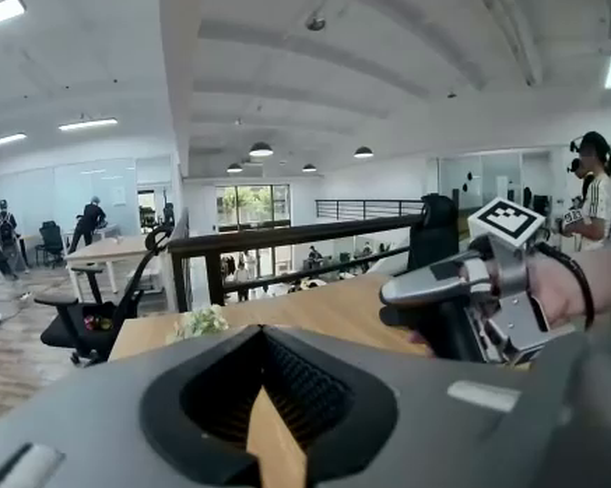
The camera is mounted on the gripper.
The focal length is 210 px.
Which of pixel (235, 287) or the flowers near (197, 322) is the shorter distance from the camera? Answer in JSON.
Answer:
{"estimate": "flowers near (197, 322)"}
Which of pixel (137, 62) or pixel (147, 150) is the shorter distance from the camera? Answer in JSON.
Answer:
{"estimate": "pixel (137, 62)"}
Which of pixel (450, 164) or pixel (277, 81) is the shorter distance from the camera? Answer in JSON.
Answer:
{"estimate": "pixel (277, 81)"}
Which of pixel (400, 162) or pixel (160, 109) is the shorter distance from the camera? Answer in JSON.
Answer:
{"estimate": "pixel (160, 109)"}
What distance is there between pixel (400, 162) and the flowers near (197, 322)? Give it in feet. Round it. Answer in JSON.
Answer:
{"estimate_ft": 24}
